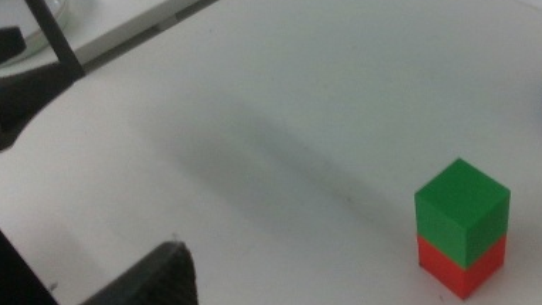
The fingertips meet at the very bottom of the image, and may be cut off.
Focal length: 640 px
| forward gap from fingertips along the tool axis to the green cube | 30.8 cm |
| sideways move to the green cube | 6.9 cm right |
